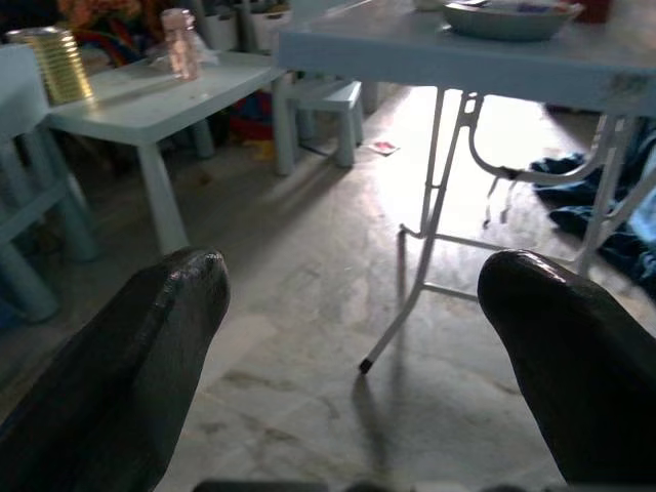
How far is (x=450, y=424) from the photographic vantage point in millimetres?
885

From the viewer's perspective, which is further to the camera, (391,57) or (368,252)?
(368,252)

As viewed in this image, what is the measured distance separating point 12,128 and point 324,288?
855 mm

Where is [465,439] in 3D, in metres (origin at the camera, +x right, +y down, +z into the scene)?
(0.281, 0.400, 0.863)

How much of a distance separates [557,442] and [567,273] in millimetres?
31

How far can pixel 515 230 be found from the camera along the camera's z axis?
1408mm

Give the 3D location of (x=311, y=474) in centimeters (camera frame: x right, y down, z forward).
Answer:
(-3.9, 44.6, 81.6)

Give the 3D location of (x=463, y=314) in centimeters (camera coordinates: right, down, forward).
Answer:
(35.6, 17.9, 111.3)

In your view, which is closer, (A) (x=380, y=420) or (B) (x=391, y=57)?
(B) (x=391, y=57)

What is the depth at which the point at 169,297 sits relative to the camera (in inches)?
2.78

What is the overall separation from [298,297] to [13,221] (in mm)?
724

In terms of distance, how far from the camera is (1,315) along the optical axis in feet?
3.368

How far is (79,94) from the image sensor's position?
114.2 centimetres

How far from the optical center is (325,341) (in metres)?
1.047

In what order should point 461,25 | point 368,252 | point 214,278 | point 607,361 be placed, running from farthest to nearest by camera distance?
point 368,252, point 461,25, point 214,278, point 607,361

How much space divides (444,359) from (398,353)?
111 mm

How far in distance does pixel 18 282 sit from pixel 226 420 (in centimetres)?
62.5

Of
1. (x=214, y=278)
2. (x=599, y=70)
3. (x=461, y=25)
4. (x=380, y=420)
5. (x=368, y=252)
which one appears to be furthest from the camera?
(x=368, y=252)

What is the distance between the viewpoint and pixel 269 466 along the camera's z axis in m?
0.825

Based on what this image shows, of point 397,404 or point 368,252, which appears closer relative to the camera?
point 397,404

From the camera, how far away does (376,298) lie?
3.804 feet

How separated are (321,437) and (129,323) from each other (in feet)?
2.925

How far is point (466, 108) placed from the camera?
0.903 meters
